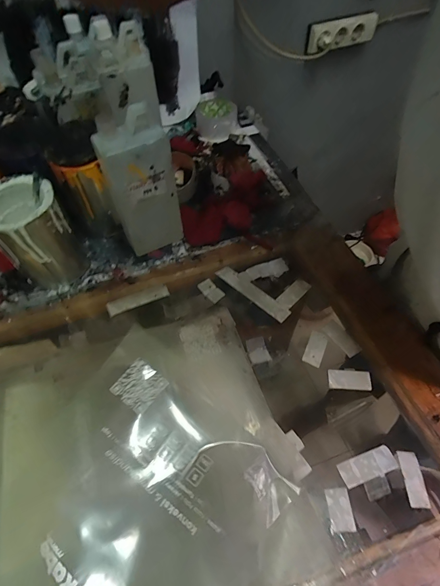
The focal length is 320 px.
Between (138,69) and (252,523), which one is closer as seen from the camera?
(252,523)

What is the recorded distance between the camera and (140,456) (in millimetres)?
352

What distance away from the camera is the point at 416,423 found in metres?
0.398

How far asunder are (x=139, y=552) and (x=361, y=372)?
34.6cm

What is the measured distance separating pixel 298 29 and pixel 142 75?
0.527 m

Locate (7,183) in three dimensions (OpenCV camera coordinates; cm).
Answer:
(-30.2, -15.3, 45.5)

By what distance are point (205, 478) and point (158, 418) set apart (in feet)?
0.286

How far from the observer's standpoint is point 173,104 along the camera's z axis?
0.780 metres

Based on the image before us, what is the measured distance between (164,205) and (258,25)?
0.597 meters

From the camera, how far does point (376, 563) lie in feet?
1.044

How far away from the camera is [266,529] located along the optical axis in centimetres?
33.5

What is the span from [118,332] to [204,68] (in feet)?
2.117

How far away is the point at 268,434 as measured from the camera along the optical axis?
1.284 feet

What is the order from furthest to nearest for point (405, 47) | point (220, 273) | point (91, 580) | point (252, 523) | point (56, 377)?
point (405, 47) > point (220, 273) > point (56, 377) > point (252, 523) > point (91, 580)

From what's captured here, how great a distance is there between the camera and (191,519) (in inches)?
12.77

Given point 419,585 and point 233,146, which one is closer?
point 419,585

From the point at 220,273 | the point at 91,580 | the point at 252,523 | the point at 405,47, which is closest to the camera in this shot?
the point at 91,580

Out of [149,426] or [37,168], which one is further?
[37,168]

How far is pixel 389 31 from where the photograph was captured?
3.276 ft

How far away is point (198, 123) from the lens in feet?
2.570

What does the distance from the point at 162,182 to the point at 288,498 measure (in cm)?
44.6

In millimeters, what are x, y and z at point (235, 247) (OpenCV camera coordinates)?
(27, -79, 575)

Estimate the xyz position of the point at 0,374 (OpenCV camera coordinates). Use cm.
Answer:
(-31.1, 11.7, 43.7)
